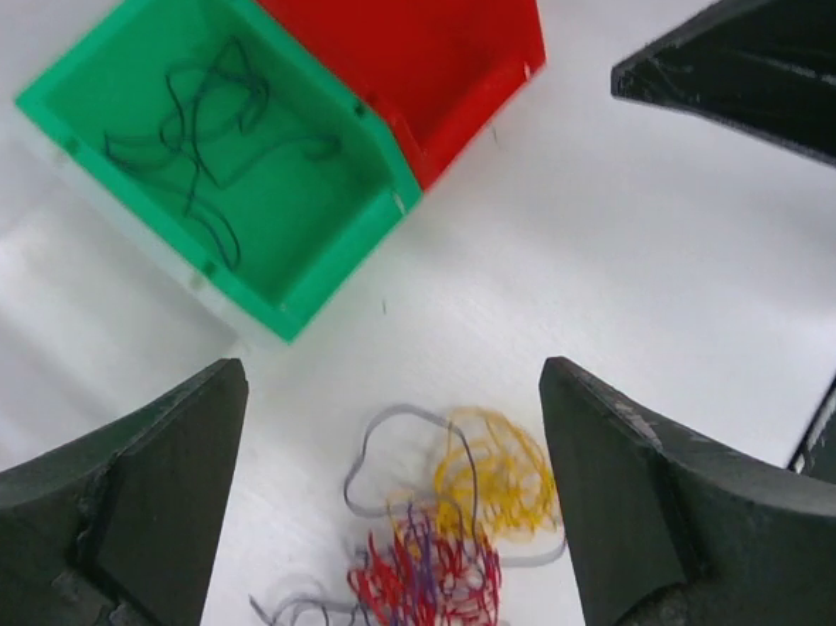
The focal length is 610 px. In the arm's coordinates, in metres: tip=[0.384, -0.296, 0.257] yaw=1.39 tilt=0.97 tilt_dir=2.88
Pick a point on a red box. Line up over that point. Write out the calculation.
Red box: pixel (413, 17)
Where the gripper would land: (346, 350)
Offset right in the picture ≈ 0.042 m
Offset up in the picture ≈ 0.219 m
Picture right, in the arm's axes = (cos(yaw), sin(yaw)) = (cos(1.39), sin(1.39)) = (0.180, 0.984)
Picture up, in the arm's axes = (-sin(yaw), cos(yaw)) = (-0.984, 0.180)
Move = offset right × picture right + offset up × picture up = 0.042 × (0.180, 0.984) + 0.219 × (-0.984, 0.180) = (-0.208, 0.081) m
Target = tip + move = (0.384, -0.296) + (-0.208, 0.081) = (0.176, -0.215) m
Distance to move = √((-0.208)² + 0.081²) = 0.223 m
Lined up before the move (within 0.02 m)? 0.223 ≥ 0.02, so no
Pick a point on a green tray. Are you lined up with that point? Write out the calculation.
Green tray: pixel (254, 164)
Where the gripper would land: (346, 350)
Offset right in the picture ≈ -0.059 m
Offset up in the picture ≈ 0.115 m
Picture right, in the arm's axes = (cos(yaw), sin(yaw)) = (cos(1.39), sin(1.39)) = (0.180, 0.984)
Picture up, in the arm's axes = (-sin(yaw), cos(yaw)) = (-0.984, 0.180)
Move = offset right × picture right + offset up × picture up = -0.059 × (0.180, 0.984) + 0.115 × (-0.984, 0.180) = (-0.124, -0.037) m
Target = tip + move = (0.384, -0.296) + (-0.124, -0.037) = (0.260, -0.333) m
Distance to move = √((-0.124)² + (-0.037)²) = 0.129 m
Lined up (within 0.02 m)? 0.129 ≥ 0.02, so no
